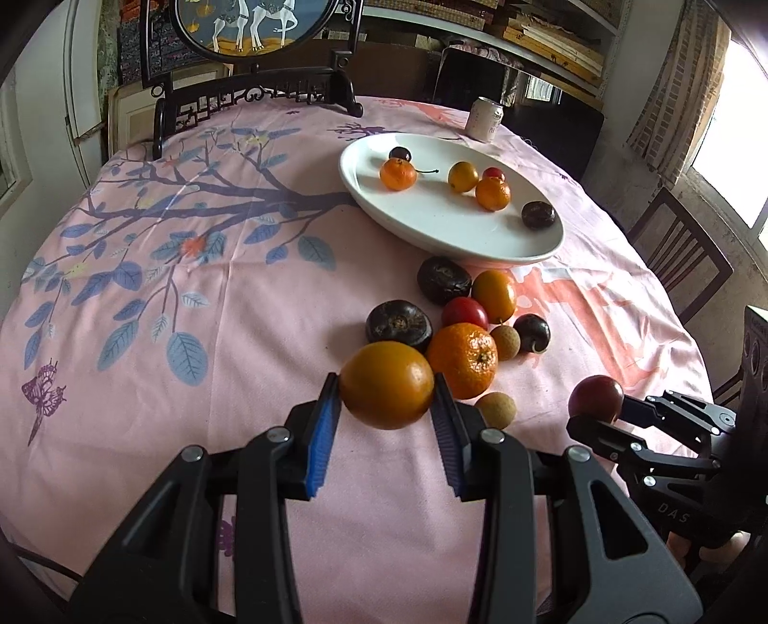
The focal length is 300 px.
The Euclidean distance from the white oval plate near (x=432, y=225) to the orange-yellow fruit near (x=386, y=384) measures 20.3 centimeters.
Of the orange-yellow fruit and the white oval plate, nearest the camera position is the orange-yellow fruit.
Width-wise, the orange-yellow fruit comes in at 3.4 centimeters.
